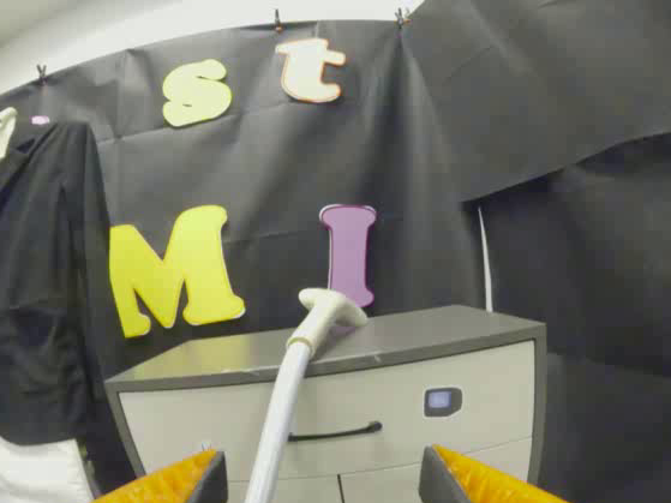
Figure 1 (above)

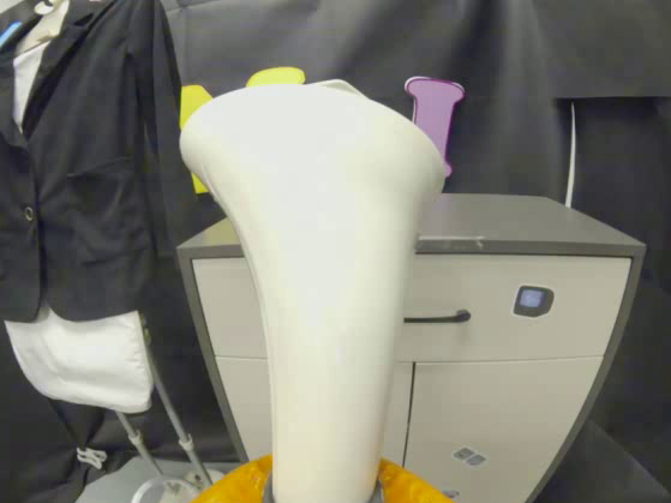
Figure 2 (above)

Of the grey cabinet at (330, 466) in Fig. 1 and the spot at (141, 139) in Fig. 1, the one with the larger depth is the spot at (141, 139) in Fig. 1.
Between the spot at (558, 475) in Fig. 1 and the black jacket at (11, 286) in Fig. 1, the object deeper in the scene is the spot at (558, 475) in Fig. 1.
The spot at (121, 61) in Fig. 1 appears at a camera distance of ninety-five centimetres.
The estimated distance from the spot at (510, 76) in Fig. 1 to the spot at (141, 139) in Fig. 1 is ninety-three centimetres.
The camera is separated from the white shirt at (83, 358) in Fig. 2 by forty-nine centimetres.
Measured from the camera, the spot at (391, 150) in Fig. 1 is one hundred two centimetres away.
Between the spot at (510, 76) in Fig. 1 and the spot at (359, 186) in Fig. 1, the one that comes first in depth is the spot at (510, 76) in Fig. 1.
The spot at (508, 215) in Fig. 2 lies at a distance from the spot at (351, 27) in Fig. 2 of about sixty-seven centimetres.
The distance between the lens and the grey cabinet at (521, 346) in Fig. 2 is forty-two centimetres.
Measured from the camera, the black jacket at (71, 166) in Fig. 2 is forty-six centimetres away.
